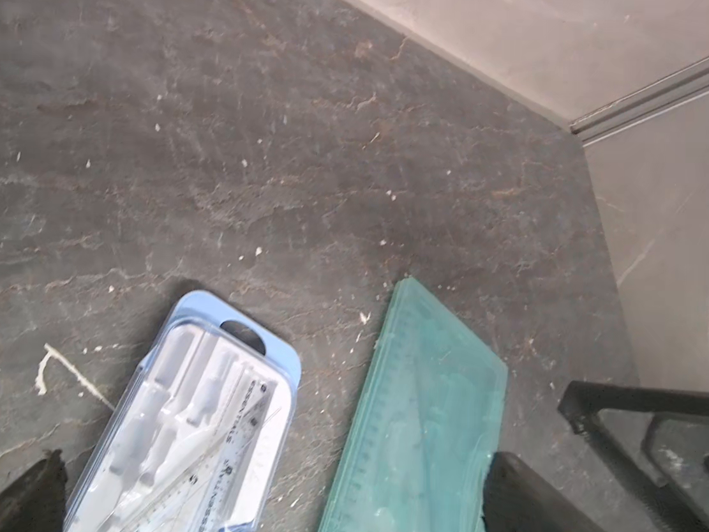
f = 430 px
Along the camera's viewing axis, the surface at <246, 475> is 10.2 inches out.
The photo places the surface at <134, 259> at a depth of 10.2 inches.
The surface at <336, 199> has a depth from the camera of 15.4 inches.
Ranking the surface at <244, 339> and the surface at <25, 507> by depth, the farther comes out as the surface at <244, 339>.
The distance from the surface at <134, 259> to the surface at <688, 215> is 30.3 inches.
